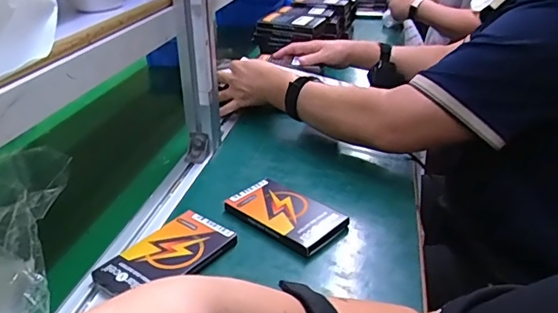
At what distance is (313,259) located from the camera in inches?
19.81

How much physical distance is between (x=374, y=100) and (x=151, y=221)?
1.066 ft

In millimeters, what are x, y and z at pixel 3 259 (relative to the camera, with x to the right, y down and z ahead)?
(-283, 106, 480)

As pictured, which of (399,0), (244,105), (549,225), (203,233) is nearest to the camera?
(203,233)

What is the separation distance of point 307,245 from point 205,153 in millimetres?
264

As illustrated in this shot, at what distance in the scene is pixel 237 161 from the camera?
697 mm

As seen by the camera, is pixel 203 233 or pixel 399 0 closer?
pixel 203 233

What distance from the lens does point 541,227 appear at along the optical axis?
0.69 m

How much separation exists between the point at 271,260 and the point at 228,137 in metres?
0.30

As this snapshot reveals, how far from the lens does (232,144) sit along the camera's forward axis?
0.74 m

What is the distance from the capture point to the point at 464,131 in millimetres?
595

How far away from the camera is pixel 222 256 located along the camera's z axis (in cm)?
51.5

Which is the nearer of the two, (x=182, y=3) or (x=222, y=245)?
(x=222, y=245)

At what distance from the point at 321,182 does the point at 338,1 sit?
2.018 feet

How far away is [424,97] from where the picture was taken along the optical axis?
1.937ft

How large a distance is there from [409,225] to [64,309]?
0.38 metres

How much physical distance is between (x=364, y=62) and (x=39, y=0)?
0.73m

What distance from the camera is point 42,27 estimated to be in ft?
0.93

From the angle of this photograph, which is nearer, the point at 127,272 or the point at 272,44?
the point at 127,272

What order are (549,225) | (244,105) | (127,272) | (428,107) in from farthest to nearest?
1. (244,105)
2. (549,225)
3. (428,107)
4. (127,272)

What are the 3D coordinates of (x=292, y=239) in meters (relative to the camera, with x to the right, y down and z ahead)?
(0.015, 0.092, 0.517)

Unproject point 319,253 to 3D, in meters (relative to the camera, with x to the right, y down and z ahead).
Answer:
(0.044, 0.107, 0.514)

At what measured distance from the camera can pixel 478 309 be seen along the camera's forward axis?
0.28 m
